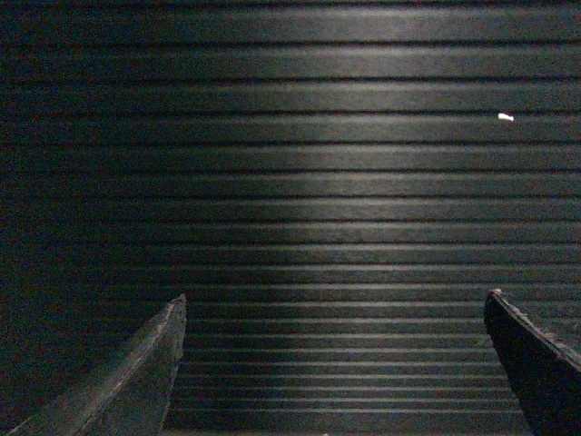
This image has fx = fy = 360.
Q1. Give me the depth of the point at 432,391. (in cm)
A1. Roughly 41.9cm.

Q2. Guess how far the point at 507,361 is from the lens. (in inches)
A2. Roughly 3.4in.

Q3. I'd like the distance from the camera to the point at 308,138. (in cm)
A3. Roughly 26.9cm.

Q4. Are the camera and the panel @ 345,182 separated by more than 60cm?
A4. No.

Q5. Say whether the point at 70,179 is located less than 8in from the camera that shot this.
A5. No.

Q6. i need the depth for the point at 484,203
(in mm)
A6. Roughly 296mm.

